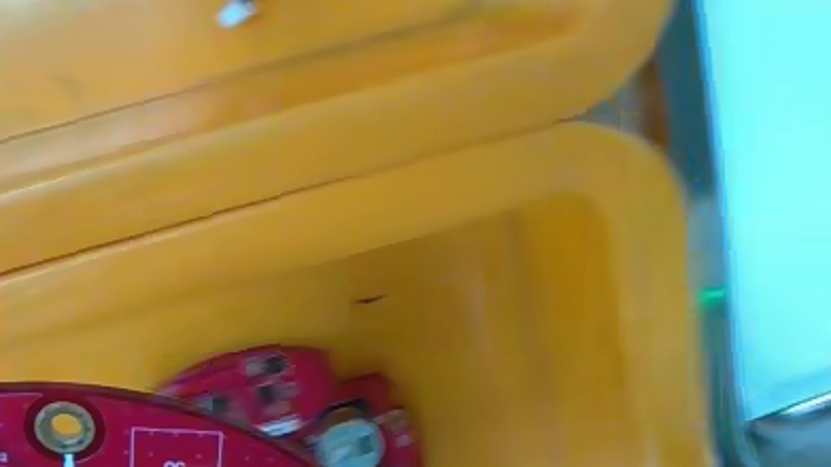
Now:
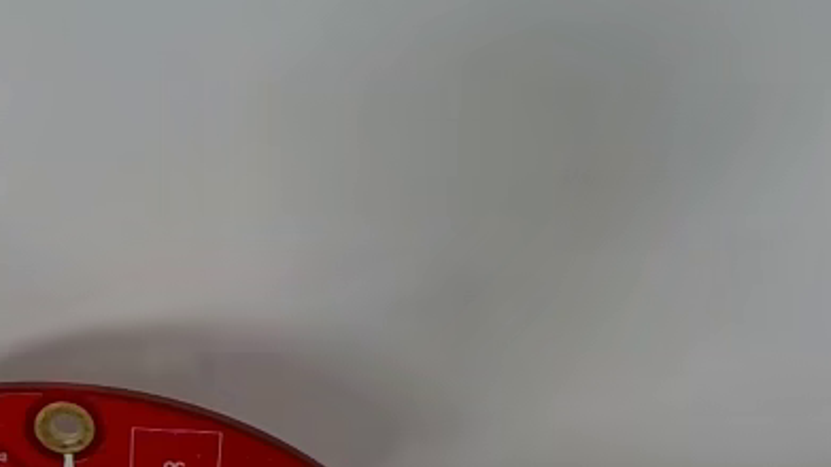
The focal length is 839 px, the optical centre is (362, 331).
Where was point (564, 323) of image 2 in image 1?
out of view
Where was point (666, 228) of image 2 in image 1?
out of view
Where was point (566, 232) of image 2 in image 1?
out of view
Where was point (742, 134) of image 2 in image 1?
out of view
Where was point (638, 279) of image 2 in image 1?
out of view
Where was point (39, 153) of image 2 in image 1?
out of view
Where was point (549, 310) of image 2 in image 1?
out of view
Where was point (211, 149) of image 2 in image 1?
out of view
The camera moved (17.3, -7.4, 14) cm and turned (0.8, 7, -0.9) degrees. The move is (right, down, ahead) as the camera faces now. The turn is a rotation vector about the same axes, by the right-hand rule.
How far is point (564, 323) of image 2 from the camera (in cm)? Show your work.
Match in image 1: out of view, so can't triangulate
Depth: about 12.5 cm
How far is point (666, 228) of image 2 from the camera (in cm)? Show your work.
Match in image 1: out of view, so can't triangulate
Depth: about 12.3 cm
